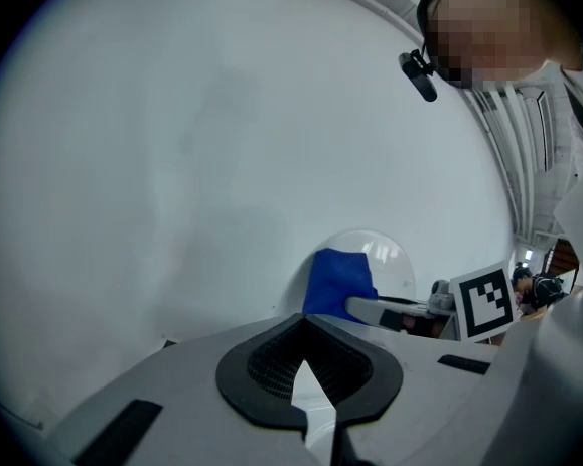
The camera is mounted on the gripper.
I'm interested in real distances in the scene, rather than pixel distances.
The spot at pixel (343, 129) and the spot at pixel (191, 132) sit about 53.5 cm from each other.
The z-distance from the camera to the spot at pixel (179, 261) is 48.3 cm.
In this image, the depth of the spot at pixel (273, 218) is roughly 51.9 cm.
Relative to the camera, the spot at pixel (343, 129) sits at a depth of 50.2 cm.
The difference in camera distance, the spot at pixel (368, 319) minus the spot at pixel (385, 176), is -41.2 cm.
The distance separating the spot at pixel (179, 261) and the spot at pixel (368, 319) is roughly 59.7 cm.
